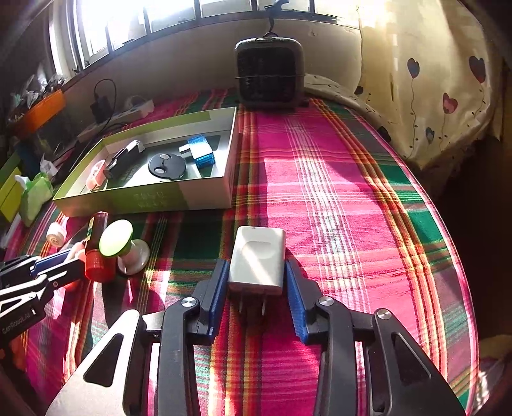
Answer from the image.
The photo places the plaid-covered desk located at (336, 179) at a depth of 181 mm.
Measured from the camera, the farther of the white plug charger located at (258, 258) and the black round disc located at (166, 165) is the black round disc.
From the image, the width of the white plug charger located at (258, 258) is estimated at 31 mm.
